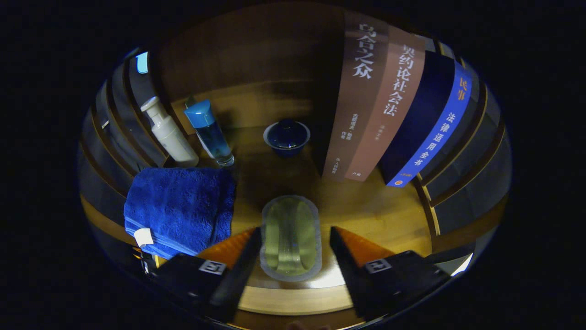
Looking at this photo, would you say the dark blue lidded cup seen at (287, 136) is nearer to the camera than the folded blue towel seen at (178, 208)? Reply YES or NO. NO
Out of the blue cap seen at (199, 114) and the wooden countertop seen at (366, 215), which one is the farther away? the wooden countertop
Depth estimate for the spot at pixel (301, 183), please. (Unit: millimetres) approximately 232 mm
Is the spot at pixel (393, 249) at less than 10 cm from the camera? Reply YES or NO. NO
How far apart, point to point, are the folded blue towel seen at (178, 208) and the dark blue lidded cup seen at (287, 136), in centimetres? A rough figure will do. approximately 19 cm
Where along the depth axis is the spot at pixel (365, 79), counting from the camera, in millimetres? approximately 92 mm
